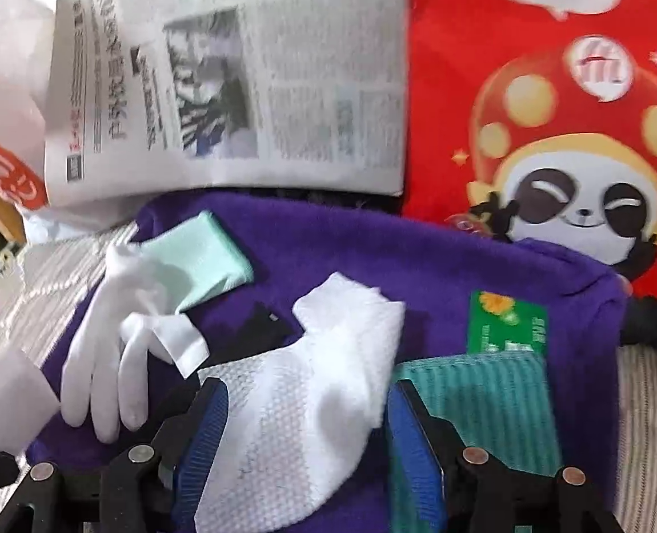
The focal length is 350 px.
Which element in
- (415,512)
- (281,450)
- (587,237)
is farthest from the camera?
(587,237)

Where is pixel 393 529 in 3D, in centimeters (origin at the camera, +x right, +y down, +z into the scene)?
(3.0, 11.3, 11.9)

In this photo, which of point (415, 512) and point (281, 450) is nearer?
point (415, 512)

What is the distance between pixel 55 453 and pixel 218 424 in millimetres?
133

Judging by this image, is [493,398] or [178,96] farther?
[178,96]

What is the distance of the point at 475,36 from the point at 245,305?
208mm

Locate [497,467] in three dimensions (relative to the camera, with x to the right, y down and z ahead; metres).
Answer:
(0.041, 0.046, 0.066)

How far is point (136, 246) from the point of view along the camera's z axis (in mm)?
221

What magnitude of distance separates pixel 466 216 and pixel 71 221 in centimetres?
34.8

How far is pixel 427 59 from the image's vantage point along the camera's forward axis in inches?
6.03

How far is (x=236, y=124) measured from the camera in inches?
8.41

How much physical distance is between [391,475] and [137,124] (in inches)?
10.91

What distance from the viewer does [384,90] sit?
17.4 cm

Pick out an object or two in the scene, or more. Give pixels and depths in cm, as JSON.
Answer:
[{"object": "white wipe", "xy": [301, 422], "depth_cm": 15.1}, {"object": "purple towel", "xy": [358, 250], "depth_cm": 22.9}]

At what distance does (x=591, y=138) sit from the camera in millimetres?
138

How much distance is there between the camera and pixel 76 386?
0.512 feet

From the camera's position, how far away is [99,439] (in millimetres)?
156

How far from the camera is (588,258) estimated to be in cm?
17.5
